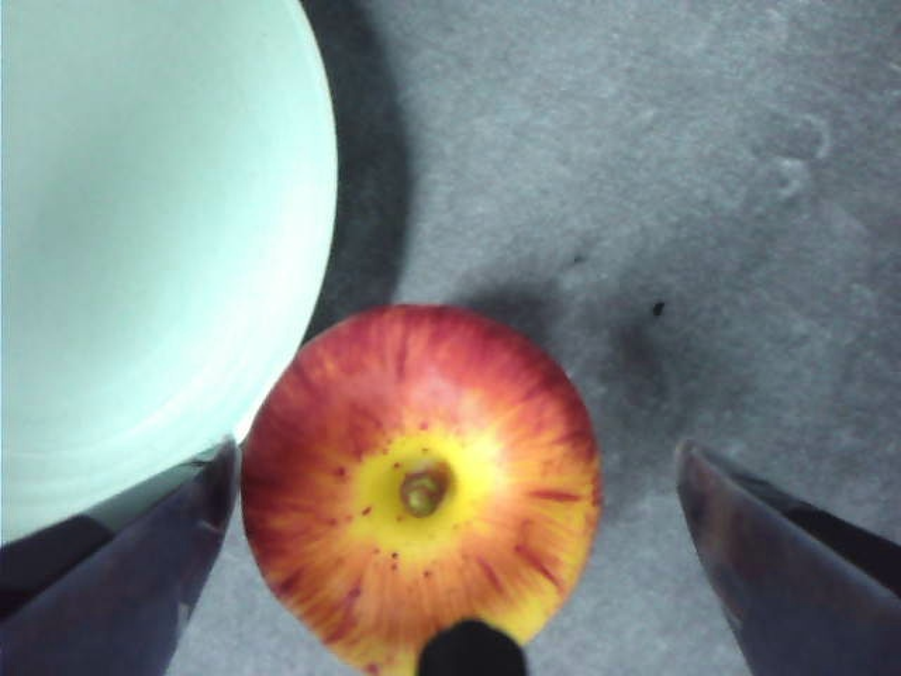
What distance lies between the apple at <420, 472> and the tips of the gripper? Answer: The gap is 2.5 cm.
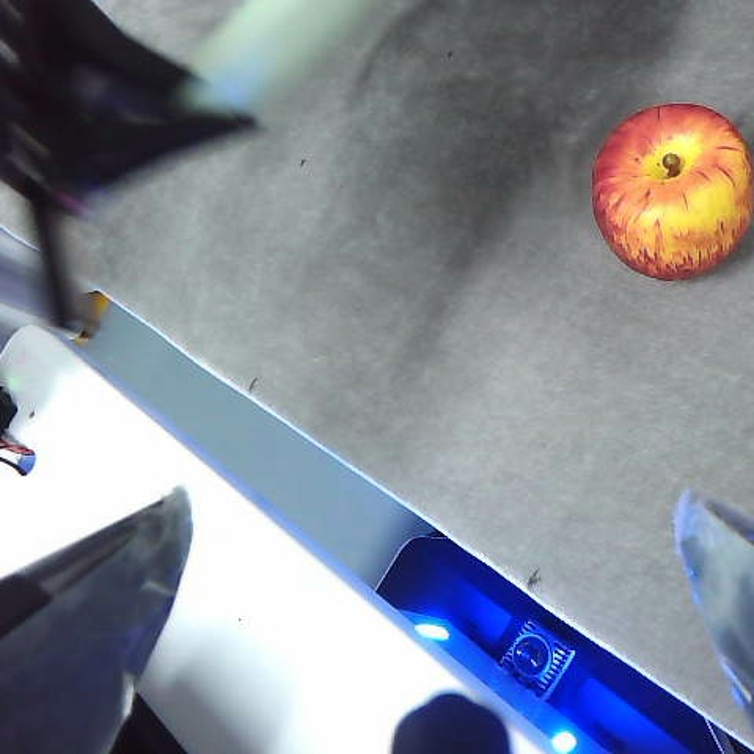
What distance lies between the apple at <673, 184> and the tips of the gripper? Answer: The gap is 21.8 cm.
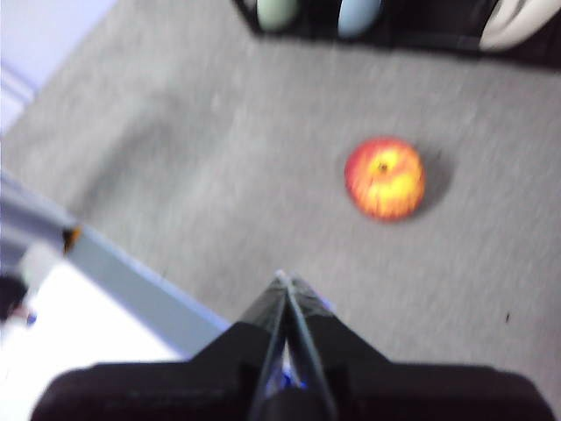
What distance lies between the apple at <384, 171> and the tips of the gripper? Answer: The gap is 23.0 cm.
